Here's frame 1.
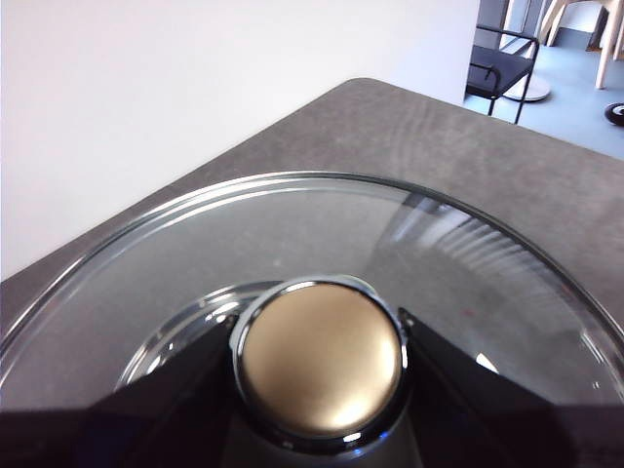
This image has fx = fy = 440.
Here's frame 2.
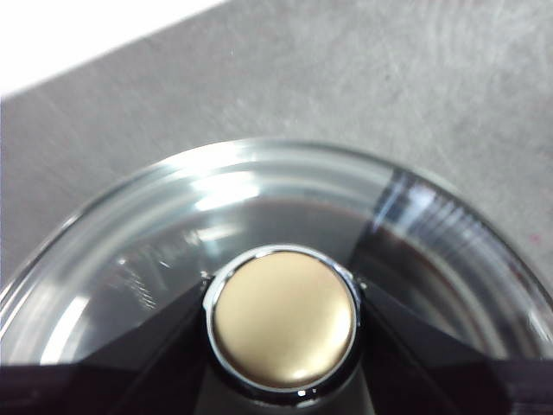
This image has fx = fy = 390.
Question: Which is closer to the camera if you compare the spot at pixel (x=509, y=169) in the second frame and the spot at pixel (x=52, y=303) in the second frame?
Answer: The spot at pixel (x=52, y=303) in the second frame.

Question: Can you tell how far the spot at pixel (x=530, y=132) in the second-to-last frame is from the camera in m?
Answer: About 0.849 m.

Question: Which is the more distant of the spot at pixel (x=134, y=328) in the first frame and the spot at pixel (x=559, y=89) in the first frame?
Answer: The spot at pixel (x=559, y=89) in the first frame.

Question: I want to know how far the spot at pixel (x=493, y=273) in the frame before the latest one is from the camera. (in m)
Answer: About 0.200 m.

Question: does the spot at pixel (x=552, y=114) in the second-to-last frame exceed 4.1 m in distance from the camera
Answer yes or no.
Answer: No.

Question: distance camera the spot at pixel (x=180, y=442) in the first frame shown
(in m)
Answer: About 0.085 m.

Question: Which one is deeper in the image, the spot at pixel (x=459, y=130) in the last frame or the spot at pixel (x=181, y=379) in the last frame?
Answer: The spot at pixel (x=459, y=130) in the last frame.

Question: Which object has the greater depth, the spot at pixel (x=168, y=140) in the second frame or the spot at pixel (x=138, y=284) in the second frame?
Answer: The spot at pixel (x=168, y=140) in the second frame.

